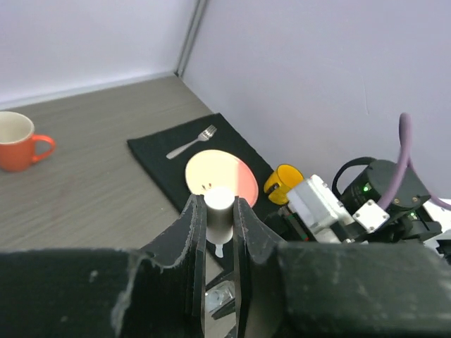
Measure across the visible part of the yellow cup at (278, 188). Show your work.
Real span ~ 11.6 cm
Opposite edges: (270, 201), (293, 166)
Span in pixels = sqrt((293 - 270)**2 + (201 - 166)**2) = 42 px
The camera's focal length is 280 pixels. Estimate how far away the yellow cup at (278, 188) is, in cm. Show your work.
Depth = focal length * real span / span in pixels = 280 * 11.6 / 42 = 77.3 cm
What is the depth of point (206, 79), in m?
0.964
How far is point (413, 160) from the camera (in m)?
0.653
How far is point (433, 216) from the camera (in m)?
0.348
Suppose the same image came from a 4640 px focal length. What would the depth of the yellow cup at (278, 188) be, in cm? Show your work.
Depth = focal length * real span / span in pixels = 4640 * 11.6 / 42 = 1281.5 cm
